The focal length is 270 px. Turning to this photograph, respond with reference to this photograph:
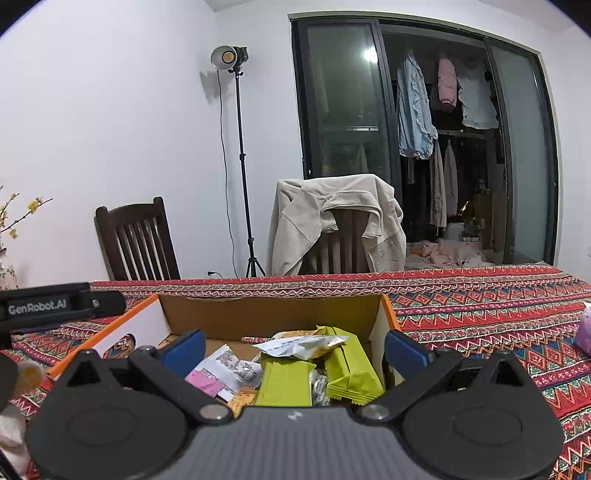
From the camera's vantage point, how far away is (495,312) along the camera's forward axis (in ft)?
1.177

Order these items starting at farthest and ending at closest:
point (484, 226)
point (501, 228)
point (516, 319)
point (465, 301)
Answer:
point (484, 226), point (501, 228), point (465, 301), point (516, 319)

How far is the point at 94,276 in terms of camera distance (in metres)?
0.733

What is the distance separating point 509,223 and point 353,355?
2366 millimetres

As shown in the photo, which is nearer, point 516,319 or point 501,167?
point 516,319

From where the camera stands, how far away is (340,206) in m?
1.067

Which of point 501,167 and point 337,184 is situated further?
point 501,167

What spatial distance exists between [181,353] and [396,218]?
1067mm

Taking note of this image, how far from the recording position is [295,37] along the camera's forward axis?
4.982 ft

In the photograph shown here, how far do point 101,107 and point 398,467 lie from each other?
1.161 meters

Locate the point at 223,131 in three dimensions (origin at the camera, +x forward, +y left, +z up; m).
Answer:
(1.584, 0.472, 0.874)

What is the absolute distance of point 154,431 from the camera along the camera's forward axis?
0.044m

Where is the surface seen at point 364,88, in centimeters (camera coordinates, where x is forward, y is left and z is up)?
(166.2, -49.5, 130.6)

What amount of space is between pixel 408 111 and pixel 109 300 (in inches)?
102.66

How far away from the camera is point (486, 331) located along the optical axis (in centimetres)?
31.6

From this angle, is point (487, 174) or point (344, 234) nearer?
point (344, 234)

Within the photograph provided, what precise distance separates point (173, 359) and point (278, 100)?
191.7 centimetres

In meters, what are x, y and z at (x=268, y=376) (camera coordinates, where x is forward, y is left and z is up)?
(0.202, 0.022, -0.086)

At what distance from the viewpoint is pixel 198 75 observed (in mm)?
1353

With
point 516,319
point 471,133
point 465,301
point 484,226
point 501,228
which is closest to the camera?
point 516,319

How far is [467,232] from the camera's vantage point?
3158mm

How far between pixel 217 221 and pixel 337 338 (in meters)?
1.503

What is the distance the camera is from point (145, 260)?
973 millimetres
